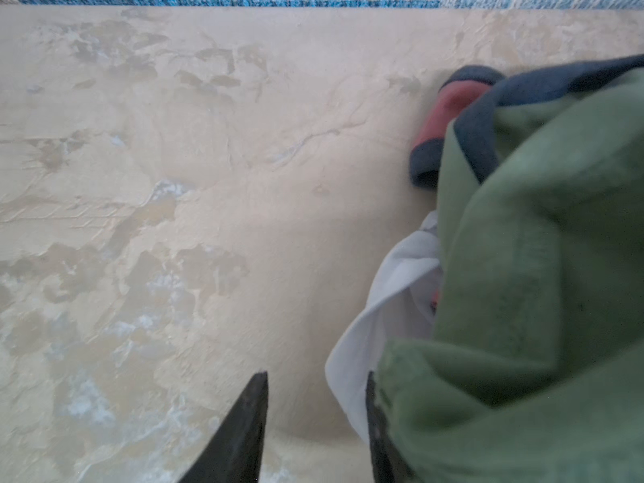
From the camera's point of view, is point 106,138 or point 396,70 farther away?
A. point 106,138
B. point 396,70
B
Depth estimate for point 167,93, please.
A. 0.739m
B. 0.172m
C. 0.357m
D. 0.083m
B
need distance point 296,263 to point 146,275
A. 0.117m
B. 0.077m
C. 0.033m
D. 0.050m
B
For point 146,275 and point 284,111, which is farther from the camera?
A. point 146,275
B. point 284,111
B
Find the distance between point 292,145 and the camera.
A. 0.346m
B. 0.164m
B
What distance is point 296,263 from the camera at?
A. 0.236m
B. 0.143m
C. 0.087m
B
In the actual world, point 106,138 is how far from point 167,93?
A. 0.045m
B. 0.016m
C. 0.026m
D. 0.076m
A
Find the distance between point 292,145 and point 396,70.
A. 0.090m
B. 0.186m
A
